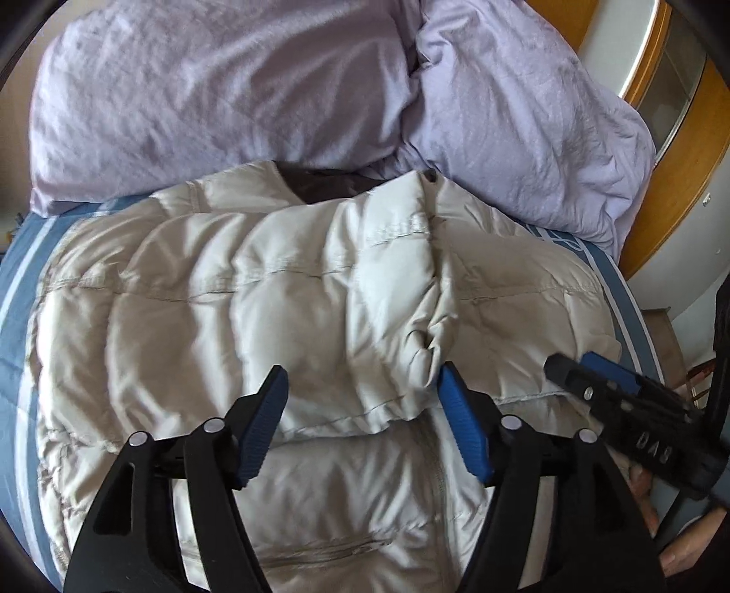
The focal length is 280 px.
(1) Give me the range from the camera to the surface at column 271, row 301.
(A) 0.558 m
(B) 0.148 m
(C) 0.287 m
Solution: B
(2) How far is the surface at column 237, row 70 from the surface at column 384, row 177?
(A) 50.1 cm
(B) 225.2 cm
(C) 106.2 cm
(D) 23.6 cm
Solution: D
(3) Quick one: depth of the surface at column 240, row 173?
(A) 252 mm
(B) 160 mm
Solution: A
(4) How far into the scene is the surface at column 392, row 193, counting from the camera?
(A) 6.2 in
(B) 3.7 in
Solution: A
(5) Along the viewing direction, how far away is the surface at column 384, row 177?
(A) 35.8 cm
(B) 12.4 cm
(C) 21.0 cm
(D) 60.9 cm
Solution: A
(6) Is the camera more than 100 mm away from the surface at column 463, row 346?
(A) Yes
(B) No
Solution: A
